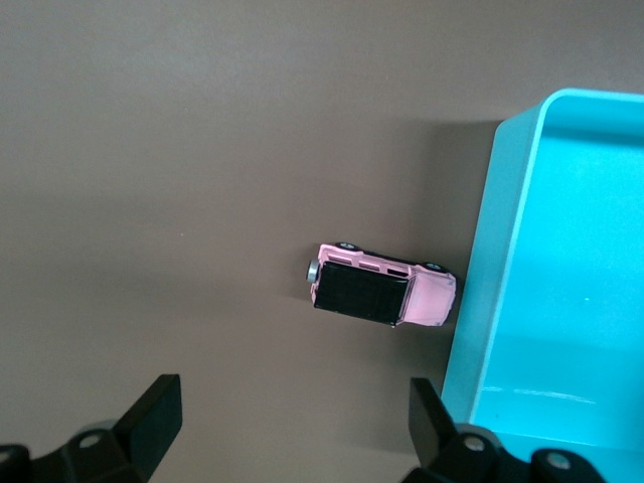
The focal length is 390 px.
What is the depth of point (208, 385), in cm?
39.9
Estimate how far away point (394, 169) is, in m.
0.33
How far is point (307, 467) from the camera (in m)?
0.42
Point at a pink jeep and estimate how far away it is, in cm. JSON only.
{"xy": [356, 282], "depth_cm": 31.1}
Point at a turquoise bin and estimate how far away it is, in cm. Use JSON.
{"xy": [546, 367], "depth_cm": 36.5}
